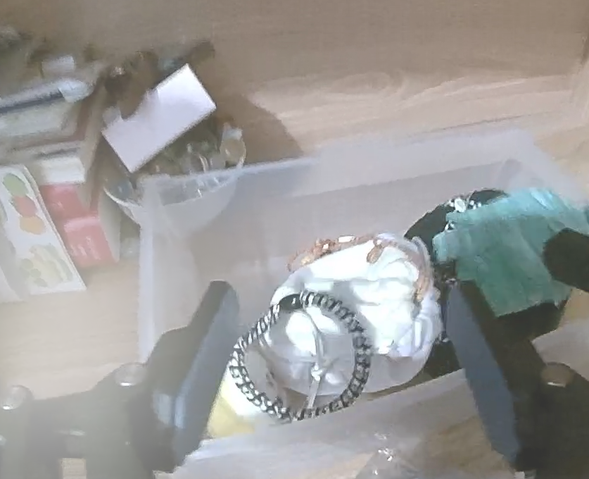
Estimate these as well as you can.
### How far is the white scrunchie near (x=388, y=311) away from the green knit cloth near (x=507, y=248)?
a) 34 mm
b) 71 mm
b

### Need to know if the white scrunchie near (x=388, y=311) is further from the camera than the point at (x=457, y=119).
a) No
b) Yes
a

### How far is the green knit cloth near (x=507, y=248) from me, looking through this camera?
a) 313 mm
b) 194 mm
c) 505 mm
b

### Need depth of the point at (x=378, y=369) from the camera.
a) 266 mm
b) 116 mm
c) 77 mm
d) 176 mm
d

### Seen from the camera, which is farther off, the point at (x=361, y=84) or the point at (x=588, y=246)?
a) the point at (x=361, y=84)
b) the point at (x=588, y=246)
a

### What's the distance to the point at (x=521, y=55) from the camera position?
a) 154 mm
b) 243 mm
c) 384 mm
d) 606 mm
c

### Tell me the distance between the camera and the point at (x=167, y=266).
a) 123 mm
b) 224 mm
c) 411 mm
b

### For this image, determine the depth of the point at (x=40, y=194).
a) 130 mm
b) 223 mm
b

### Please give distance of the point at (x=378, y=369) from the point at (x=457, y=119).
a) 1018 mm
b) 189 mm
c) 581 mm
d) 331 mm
d

